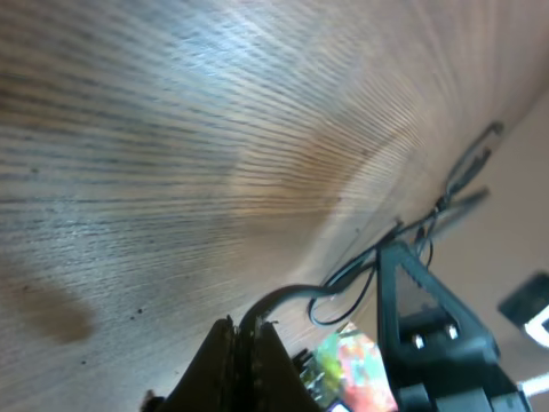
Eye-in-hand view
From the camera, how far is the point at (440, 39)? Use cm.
about 20.1 centimeters
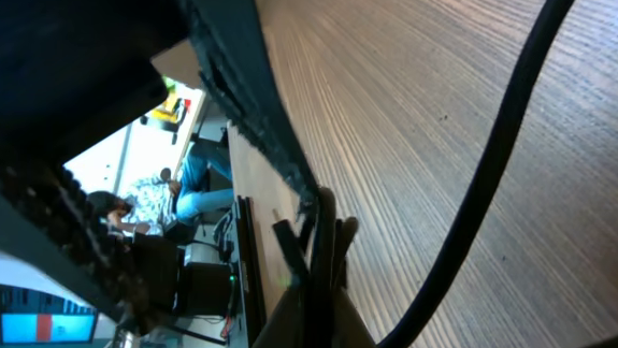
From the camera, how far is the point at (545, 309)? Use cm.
about 15.2 centimeters
